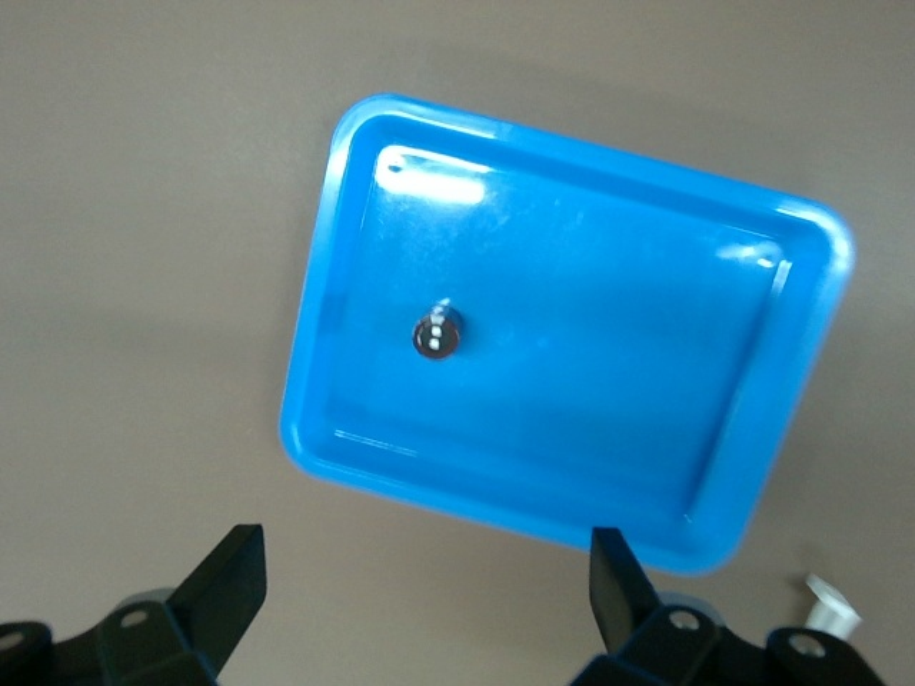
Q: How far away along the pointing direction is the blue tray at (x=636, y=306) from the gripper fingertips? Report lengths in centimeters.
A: 22.6
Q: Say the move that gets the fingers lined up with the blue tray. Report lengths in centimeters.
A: right: 13.1, up: 7.2
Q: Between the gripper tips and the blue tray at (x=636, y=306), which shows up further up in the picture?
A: the blue tray at (x=636, y=306)
